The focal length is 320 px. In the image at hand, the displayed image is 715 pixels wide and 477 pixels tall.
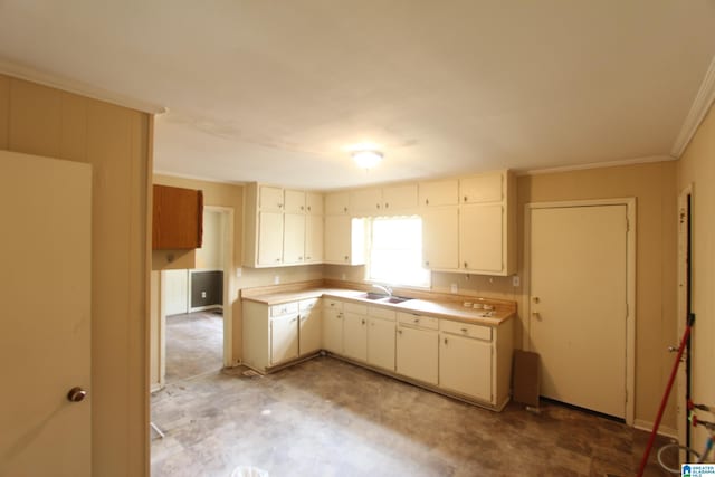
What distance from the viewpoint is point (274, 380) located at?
12.9ft

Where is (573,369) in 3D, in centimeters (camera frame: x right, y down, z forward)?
(222, 134, 331)

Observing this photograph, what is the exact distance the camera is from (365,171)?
3.60 m

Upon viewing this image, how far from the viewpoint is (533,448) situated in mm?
2672

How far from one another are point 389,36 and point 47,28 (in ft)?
4.13

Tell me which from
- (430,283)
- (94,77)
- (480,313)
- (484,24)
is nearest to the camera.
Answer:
(484,24)

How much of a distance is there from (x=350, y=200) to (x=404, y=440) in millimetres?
3199

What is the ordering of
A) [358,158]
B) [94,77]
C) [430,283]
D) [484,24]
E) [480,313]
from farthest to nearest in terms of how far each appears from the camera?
[430,283] → [480,313] → [358,158] → [94,77] → [484,24]

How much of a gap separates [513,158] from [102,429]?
3.55 metres

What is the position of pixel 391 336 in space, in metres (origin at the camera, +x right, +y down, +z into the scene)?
(0.42, 1.22, 4.01)

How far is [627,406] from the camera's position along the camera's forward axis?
3047mm

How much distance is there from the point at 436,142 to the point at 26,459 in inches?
115

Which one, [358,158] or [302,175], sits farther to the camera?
[302,175]

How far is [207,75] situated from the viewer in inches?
60.2

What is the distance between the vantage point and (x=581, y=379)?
10.7ft

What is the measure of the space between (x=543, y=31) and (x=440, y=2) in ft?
1.43

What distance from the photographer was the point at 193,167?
135 inches

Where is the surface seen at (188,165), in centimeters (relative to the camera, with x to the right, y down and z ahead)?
(-178, -76, 339)

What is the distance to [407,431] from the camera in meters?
2.90

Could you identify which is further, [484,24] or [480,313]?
[480,313]

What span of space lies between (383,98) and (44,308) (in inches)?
76.4

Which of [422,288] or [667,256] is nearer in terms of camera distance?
[667,256]

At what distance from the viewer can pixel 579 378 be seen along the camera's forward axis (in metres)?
3.28
